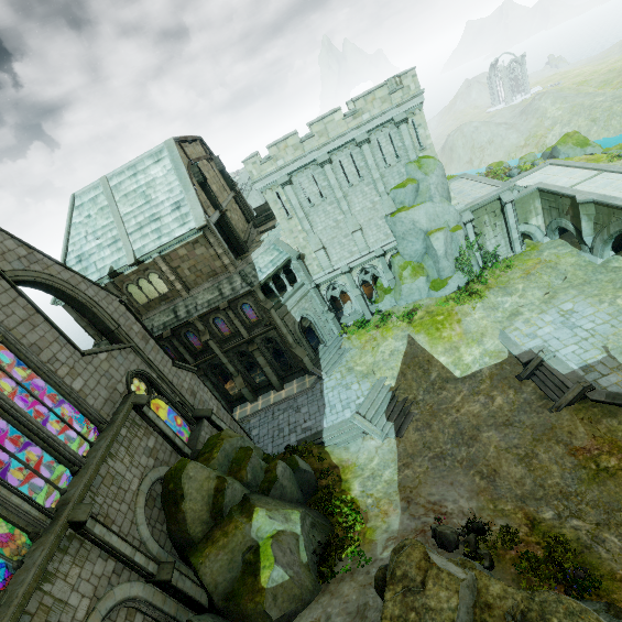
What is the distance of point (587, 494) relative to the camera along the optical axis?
51.3ft

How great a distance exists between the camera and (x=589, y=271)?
24867mm

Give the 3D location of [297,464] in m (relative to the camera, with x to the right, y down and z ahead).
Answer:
(-0.74, 8.92, 20.66)

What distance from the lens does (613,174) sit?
24.7m

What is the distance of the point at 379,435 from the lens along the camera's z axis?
2274 cm

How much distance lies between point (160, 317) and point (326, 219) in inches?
603

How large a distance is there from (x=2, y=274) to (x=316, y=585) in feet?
58.0

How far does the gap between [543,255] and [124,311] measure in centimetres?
3129

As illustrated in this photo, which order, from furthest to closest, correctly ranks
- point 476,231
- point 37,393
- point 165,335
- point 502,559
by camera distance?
point 476,231
point 165,335
point 37,393
point 502,559

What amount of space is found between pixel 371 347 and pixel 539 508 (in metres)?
15.7

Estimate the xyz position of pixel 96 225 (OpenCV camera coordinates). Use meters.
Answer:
(-16.19, -6.52, 27.30)

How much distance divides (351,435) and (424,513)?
7.13m

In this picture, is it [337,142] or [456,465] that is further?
[337,142]

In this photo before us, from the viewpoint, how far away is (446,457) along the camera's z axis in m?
20.2

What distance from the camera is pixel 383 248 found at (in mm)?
29480

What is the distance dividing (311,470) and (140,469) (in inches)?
375

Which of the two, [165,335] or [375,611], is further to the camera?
[165,335]

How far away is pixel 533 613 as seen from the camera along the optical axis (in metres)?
8.61

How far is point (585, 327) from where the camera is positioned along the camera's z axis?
21221mm

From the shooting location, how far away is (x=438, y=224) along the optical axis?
2754 cm

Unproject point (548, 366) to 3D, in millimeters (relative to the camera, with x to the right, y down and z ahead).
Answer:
(14081, 3240, 20291)

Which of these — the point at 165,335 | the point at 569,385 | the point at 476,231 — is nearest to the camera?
the point at 569,385

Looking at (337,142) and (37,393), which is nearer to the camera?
(37,393)
